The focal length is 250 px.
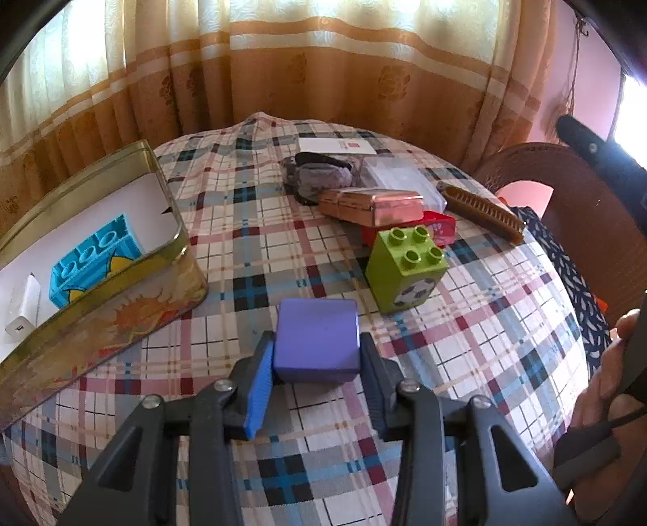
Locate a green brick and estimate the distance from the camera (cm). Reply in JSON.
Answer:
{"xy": [407, 269], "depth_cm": 11.6}

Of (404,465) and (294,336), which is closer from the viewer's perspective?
(404,465)

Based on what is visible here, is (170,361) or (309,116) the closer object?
(170,361)

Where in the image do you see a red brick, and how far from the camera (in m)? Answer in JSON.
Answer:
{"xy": [439, 227], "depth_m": 0.152}

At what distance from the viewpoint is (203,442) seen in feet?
0.17

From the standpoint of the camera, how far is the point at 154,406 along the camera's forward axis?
0.06 m

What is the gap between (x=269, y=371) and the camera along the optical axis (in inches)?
3.92

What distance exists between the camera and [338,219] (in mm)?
194

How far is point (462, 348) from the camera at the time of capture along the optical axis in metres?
0.13

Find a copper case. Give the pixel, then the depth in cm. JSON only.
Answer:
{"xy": [372, 206], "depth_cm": 13.3}

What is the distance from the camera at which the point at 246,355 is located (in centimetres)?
12.4

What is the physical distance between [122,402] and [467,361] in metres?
0.20

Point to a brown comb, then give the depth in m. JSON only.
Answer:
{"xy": [483, 211], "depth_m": 0.190}

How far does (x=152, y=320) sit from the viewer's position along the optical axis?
0.12 meters

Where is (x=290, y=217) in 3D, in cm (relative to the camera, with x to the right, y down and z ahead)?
(-2.0, -4.7, 19.2)

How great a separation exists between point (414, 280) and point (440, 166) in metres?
0.22

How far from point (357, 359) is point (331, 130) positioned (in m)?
0.31

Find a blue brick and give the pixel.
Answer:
(95, 259)

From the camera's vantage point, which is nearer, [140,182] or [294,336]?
[294,336]

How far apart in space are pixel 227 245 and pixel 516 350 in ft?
0.72

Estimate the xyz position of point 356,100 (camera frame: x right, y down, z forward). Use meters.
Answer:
(0.084, -0.368, 0.415)

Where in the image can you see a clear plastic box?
(398,176)

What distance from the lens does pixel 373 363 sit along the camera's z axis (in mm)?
92
